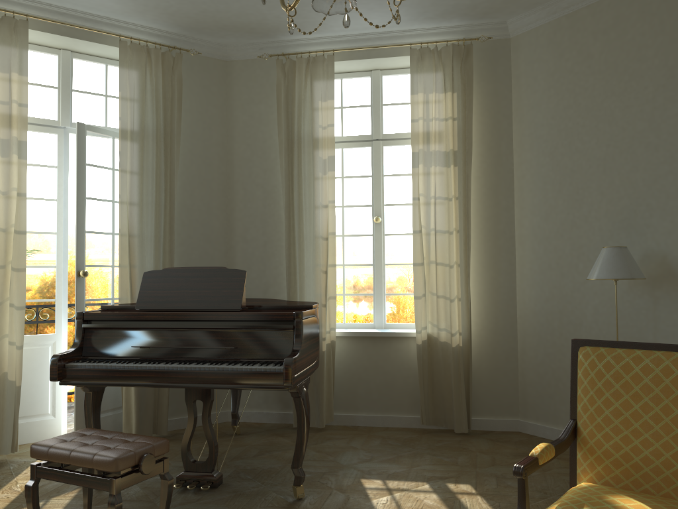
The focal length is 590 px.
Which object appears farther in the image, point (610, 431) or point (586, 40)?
point (586, 40)

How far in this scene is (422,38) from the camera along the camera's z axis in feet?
17.6

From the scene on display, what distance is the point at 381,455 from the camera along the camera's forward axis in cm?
448

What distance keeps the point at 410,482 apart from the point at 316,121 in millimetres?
3193

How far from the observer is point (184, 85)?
550 centimetres

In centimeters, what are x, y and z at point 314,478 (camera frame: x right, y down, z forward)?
(-17, 152, 399)

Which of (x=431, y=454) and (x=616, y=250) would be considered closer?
(x=616, y=250)

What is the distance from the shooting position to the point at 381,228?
18.7 feet

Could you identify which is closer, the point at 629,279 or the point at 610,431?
the point at 610,431

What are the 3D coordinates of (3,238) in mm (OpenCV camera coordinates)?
(-2554, -119, 4473)

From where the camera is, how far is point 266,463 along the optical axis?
4.31 metres

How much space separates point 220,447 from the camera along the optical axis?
15.6 feet

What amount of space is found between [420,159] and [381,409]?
2297mm

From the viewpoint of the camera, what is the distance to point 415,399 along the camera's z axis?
531 cm

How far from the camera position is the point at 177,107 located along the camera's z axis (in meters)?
5.27

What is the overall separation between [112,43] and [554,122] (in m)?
3.86

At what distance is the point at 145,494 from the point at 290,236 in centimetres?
246

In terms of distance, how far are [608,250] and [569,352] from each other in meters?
1.07

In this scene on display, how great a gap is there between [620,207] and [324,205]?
2.40 metres

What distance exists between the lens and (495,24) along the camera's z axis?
5.21 m

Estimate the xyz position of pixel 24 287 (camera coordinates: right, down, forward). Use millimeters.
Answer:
(-2424, 257, 4522)

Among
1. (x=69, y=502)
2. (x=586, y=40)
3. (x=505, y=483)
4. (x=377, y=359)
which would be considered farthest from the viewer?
(x=377, y=359)

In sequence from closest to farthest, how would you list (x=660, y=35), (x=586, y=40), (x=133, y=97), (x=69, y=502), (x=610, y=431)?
(x=610, y=431), (x=69, y=502), (x=660, y=35), (x=586, y=40), (x=133, y=97)
